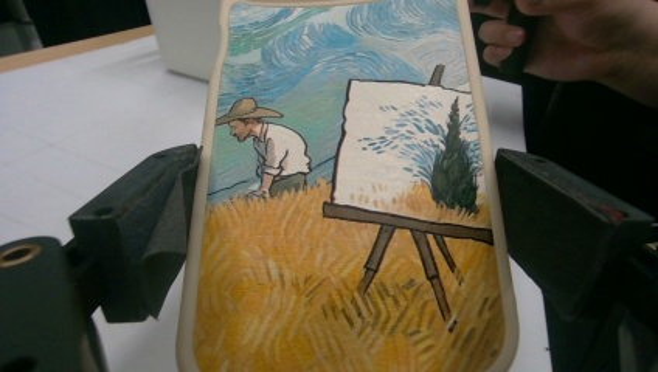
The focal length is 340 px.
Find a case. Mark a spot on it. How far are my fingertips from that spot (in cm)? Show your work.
Where the fingertips would meet: pixel (344, 171), depth ≈ 10.8 cm
Case: pixel (349, 233), depth ≈ 8.1 cm
Forward = object depth - fingertip depth = 8.1 - 10.8 = -2.7 cm
Right of the fingertips ≈ 0.0 cm
Down from the fingertips ≈ 1.6 cm
Total distance = √(forward² + right² + down²) = √((-2.7)² + 0.0² + 1.6²) = 3.1 cm
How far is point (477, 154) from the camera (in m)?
0.088
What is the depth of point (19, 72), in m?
0.344
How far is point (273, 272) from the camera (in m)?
0.077
